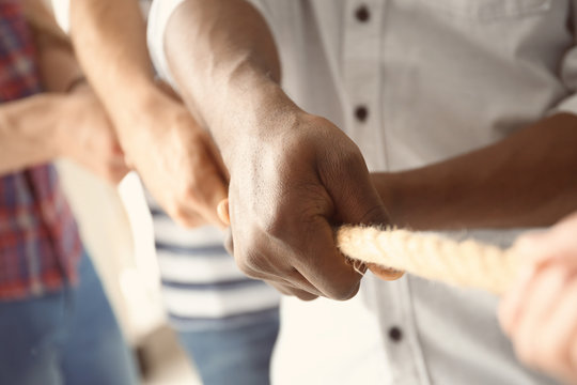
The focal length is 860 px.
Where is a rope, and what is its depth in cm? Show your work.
Location: (431, 256)
Opposite edges: (337, 236), (516, 273)
Apparent span = √((516 − 337)² + (273 − 236)²) = 183 px
Physical span ≈ 17.0 cm
Depth = focal length × physical span ÷ apparent span = 860 × 17.0 ÷ 183 = 79.9 cm
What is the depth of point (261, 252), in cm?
98.2
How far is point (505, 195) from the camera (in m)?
1.189
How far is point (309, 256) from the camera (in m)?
0.951
